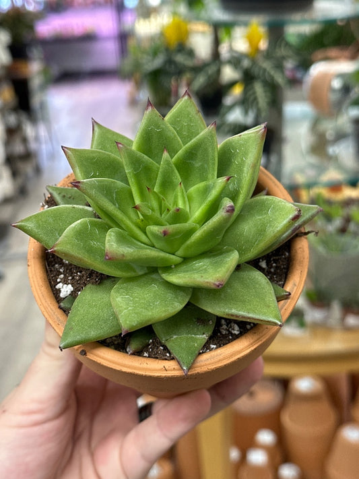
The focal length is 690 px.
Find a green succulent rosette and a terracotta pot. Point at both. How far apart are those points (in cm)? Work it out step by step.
Green succulent rosette: at (168, 232), depth ≈ 25.5 cm
Terracotta pot: at (171, 370), depth ≈ 25.8 cm
Difference in the image plane ≈ 5.2 cm
Depth difference = 25.8 - 25.5 = 0.3 cm
Distance = √(difference in the image plane² + depth difference²) = √(5.2² + 0.3²) = 5.2 cm
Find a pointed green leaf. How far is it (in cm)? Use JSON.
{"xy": [91, 249], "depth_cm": 26.5}
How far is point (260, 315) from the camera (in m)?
0.250
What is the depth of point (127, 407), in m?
0.371
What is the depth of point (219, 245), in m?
0.276
